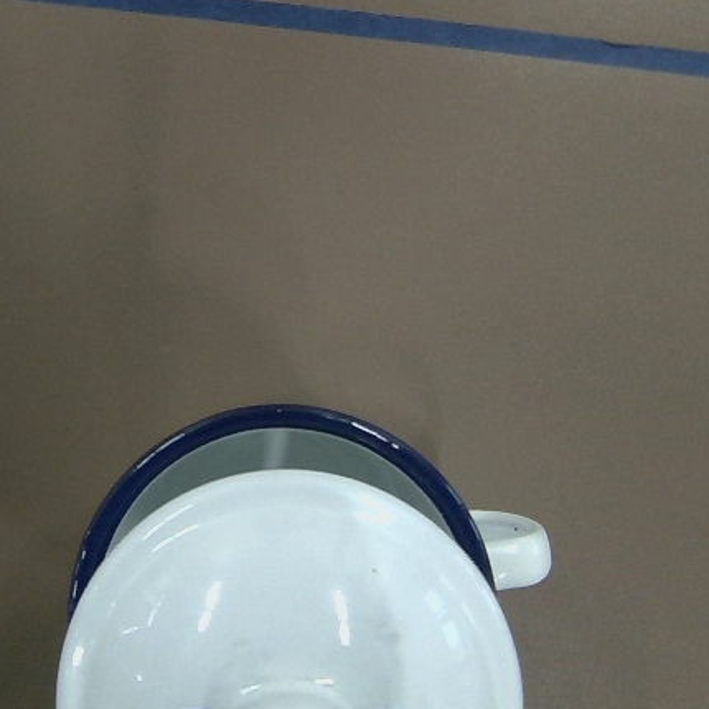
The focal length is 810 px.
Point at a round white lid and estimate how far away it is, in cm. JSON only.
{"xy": [294, 602], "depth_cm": 16.1}
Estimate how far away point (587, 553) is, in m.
0.298
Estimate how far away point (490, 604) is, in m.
0.168
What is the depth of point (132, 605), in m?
0.162
